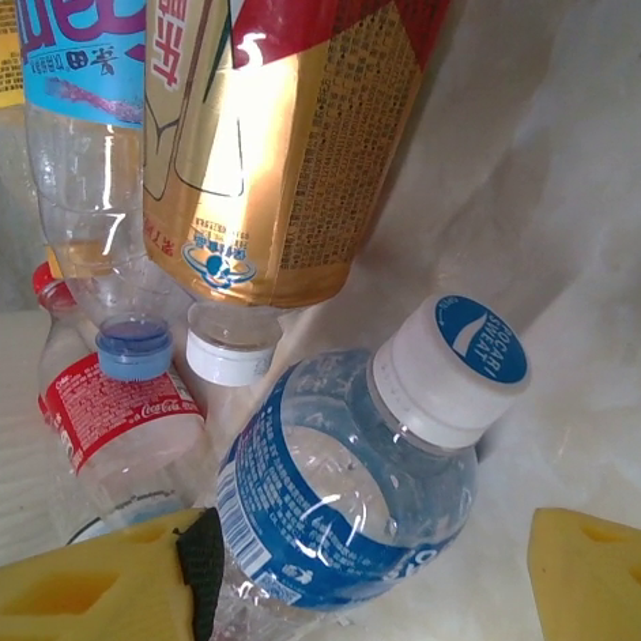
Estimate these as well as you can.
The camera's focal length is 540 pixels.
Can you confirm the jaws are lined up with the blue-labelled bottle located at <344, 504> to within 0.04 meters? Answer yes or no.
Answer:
yes
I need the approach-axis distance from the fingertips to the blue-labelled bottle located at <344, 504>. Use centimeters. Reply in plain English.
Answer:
Counting only the direction the gripper points, the blue-labelled bottle located at <344, 504> is ahead of the jaw tips by 2.3 centimeters.
